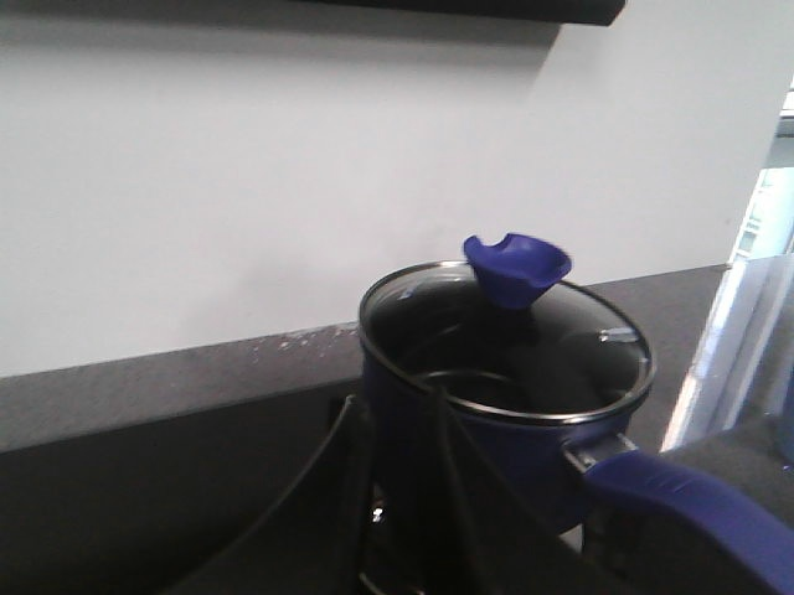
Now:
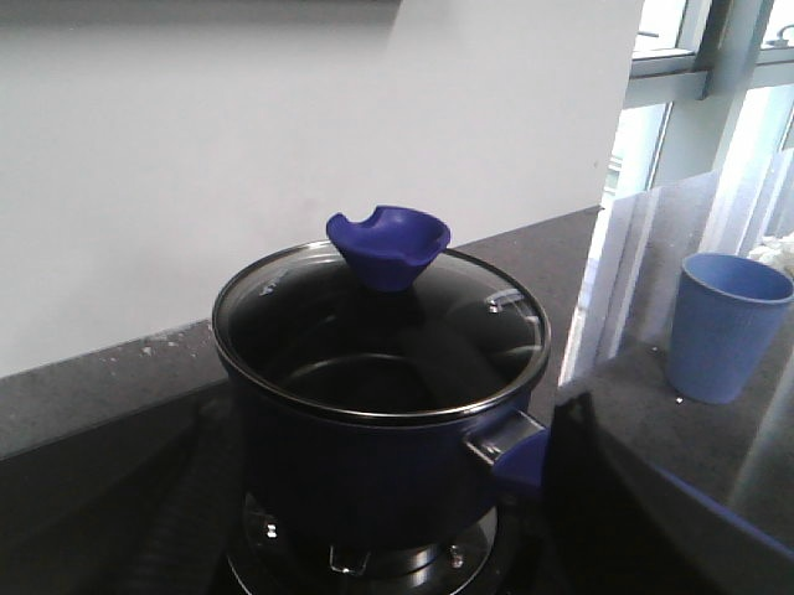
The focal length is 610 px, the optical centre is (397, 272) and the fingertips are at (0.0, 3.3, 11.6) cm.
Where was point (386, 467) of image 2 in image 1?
[491, 460]
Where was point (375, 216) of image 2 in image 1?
[505, 242]
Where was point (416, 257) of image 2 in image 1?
[539, 279]
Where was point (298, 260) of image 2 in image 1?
[430, 276]
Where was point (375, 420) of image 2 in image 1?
[487, 415]
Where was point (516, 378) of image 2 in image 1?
[617, 401]
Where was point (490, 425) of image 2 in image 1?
[588, 439]
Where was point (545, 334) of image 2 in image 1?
[650, 369]
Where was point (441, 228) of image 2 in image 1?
[563, 258]
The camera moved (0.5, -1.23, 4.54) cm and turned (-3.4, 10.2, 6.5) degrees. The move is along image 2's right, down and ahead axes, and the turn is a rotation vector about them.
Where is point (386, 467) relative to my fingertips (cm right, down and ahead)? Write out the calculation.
In image 1: (491, 460)
Lens distortion: small
With the camera's turn undone = (491, 460) rotated by (3.4, -10.2, -6.5) degrees = (399, 413)
Parallax in y = 413 - 467 = -54 px
Pixels from centre = 413 - 272 = 141 px
Depth = (focal length * move down - pixels from centre * move ahead) / parallax = (610 * (-1.23) - 141 * 4.54) / (-54) = (-750.3 - 640.14) / (-54) = -1390.44 / (-54) = 25.7 cm
Right of the camera = (x - centre x) * depth / focal length = (386 - 397) * 25.7 / 610 = -0.5 cm
Down from the camera = (y - centre y) * depth / focal length = (467 - 272) * 25.7 / 610 = 8.2 cm
Offset = (right, down, depth) - fingertips = (-0.5, 8.2, 25.7) - (0.0, 3.3, 11.6) = (-0.5, 4.9, 14.1) cm
Between the fingers? no
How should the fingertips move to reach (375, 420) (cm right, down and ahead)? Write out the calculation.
In image 1: (487, 415)
Lens distortion: small
With the camera's turn undone = (487, 415) rotated by (3.4, -10.2, -6.5) degrees = (391, 371)
Parallax in y = 371 - 420 = -49 px
Pixels from centre = 371 - 272 = 99 px
Depth = (focal length * move down - pixels from centre * move ahead) / parallax = (610 * (-1.23) - 99 * 4.54) / (-49) = (-750.3 - 449.46) / (-49) = -1199.76 / (-49) = 24.5 cm
Right of the camera = (x - centre x) * depth / focal length = (375 - 397) * 24.5 / 610 = -0.9 cm
Down from the camera = (y - centre y) * depth / focal length = (420 - 272) * 24.5 / 610 = 5.9 cm
Offset = (right, down, depth) - fingertips = (-0.9, 5.9, 24.5) - (0.0, 3.3, 11.6) = (-0.9, 2.6, 12.9) cm
Between the fingers? no
